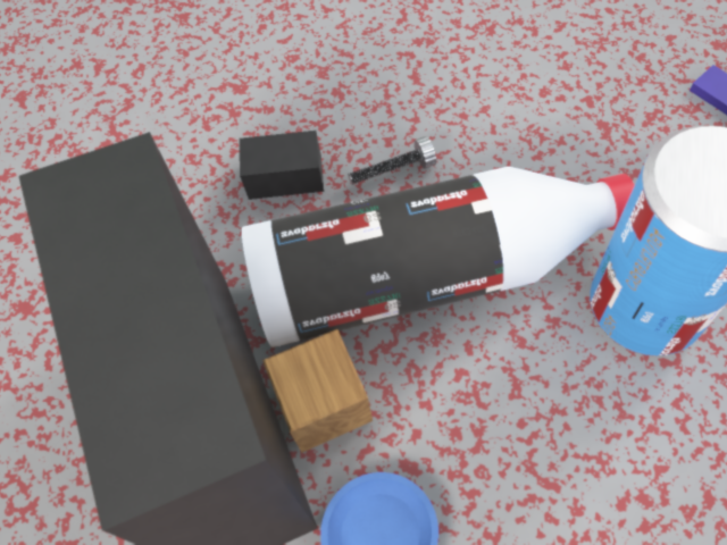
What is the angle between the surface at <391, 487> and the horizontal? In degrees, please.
51
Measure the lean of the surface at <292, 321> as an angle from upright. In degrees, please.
21
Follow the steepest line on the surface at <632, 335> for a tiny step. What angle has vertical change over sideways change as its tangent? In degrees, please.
90
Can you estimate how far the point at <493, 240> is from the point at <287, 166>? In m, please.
0.14
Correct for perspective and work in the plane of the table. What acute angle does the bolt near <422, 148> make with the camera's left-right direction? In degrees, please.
22
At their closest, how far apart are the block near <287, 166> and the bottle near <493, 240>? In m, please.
0.04
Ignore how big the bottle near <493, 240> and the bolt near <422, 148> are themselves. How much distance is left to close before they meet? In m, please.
0.04
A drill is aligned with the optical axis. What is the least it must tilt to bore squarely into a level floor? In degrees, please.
29
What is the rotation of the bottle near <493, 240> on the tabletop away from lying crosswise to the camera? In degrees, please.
13
